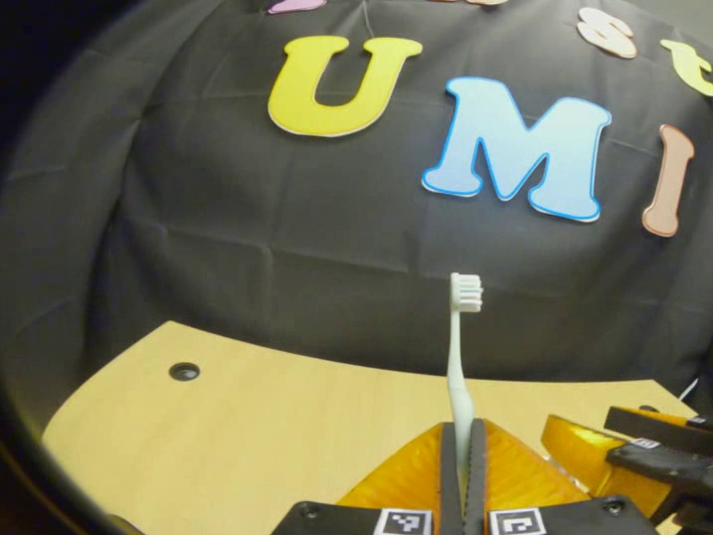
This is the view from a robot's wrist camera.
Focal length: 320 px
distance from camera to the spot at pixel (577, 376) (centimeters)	66.6
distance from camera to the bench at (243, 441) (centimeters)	36.6
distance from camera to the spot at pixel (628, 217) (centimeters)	56.5
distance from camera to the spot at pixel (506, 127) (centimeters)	60.2
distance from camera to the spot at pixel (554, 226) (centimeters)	61.8
